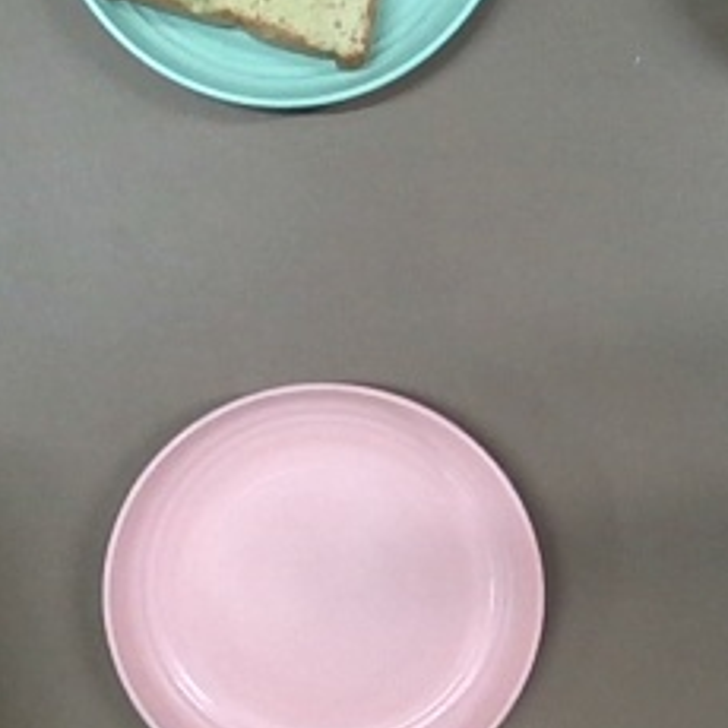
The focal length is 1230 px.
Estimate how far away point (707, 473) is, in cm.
56.5
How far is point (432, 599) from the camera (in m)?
0.569
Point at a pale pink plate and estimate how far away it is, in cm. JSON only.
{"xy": [327, 599], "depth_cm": 57.0}
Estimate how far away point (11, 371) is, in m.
0.557
